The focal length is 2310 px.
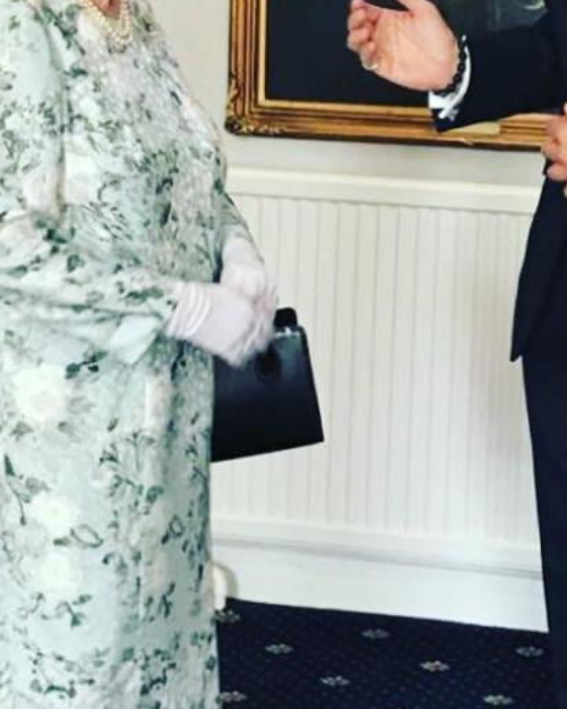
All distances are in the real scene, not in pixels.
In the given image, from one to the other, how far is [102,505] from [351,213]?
2.08 meters

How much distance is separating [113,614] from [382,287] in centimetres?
207

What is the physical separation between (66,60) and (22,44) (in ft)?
0.22

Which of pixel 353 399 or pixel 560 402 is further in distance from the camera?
pixel 353 399

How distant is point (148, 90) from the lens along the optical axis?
282 cm

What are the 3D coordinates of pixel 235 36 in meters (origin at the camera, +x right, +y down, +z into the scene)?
(-0.10, -0.66, 4.76)

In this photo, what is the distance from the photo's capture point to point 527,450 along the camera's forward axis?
15.4 feet

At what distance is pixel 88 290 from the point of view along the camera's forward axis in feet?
8.53

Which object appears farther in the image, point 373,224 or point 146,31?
point 373,224

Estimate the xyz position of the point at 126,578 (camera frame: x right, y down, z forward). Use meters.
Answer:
(-0.18, 0.26, 2.75)

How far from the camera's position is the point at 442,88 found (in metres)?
3.14

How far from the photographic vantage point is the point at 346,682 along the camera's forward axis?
442cm

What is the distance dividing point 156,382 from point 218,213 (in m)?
0.30

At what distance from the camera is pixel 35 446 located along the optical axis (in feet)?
8.78

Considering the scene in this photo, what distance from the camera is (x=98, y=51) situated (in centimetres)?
272

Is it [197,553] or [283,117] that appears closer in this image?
[197,553]

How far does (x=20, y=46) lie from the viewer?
2.61 meters

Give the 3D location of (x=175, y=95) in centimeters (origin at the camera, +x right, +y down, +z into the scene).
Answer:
(-13, -32, 289)

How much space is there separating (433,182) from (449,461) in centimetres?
58

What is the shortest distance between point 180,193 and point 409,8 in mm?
470

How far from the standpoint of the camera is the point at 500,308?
183 inches
